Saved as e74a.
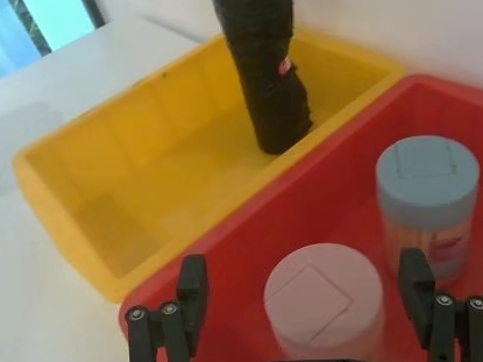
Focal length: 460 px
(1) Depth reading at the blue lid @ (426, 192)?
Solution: 0.218 meters
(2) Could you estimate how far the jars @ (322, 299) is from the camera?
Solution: 0.194 meters
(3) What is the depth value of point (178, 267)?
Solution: 0.244 meters
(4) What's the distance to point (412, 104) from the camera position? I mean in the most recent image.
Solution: 0.308 meters
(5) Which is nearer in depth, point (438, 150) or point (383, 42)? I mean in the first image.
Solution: Point (438, 150)
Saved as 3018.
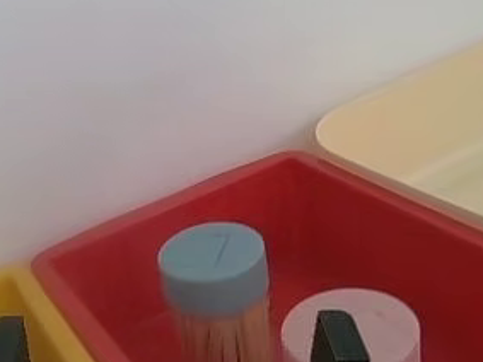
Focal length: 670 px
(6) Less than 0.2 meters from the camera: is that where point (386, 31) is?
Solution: No
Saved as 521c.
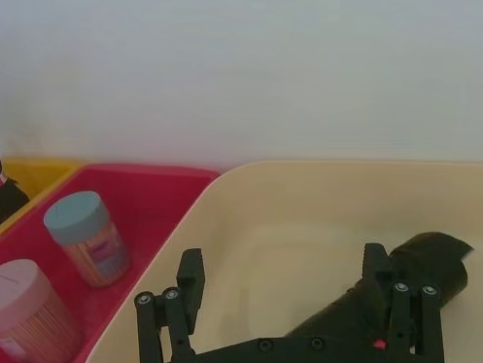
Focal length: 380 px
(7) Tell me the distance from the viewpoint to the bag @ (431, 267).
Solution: 0.268 meters
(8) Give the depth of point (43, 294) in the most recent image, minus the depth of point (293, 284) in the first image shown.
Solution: 0.082 meters
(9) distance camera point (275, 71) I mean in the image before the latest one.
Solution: 0.442 meters
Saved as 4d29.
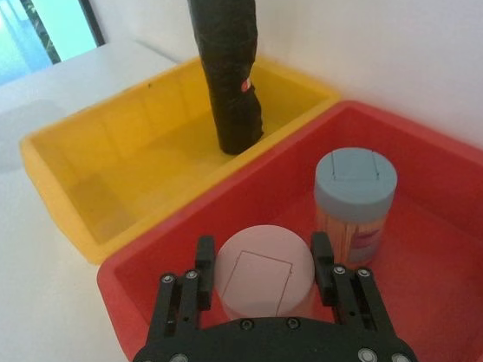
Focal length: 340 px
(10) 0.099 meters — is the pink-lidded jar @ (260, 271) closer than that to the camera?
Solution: No
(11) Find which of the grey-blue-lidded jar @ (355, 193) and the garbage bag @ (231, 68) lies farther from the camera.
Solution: The garbage bag
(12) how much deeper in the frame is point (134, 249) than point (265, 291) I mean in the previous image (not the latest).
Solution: 0.073 meters
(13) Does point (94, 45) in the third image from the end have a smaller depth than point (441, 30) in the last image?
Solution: No
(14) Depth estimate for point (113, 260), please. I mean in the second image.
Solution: 0.369 meters
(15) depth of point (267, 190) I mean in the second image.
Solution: 0.424 meters
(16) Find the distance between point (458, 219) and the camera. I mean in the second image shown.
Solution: 0.341 meters
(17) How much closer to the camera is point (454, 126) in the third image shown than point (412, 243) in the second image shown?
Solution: 0.087 meters
